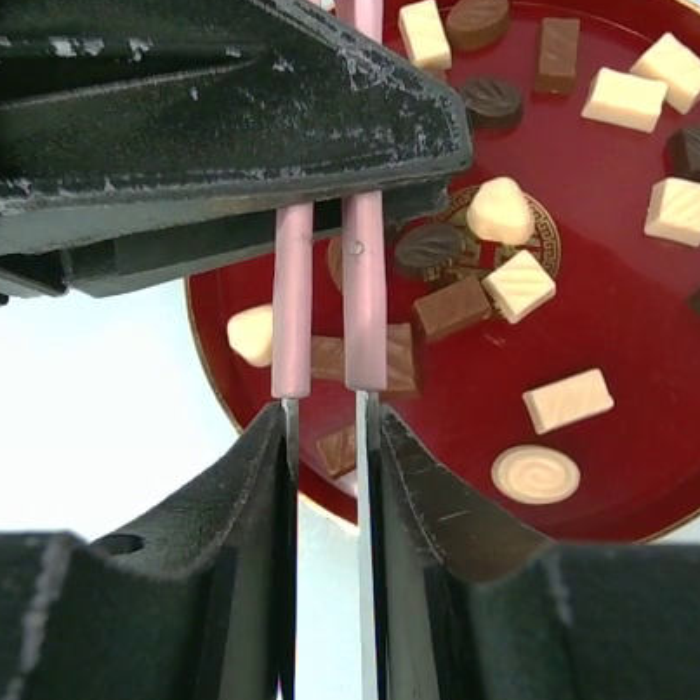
If the image were flipped top to bottom before planning, on which side, right or left, would the white oval chocolate near (532, 475) appear?
(A) right
(B) left
A

Is the claim 'the white block near (626, 101) is not on the left side of the photo' correct?
(A) yes
(B) no
A

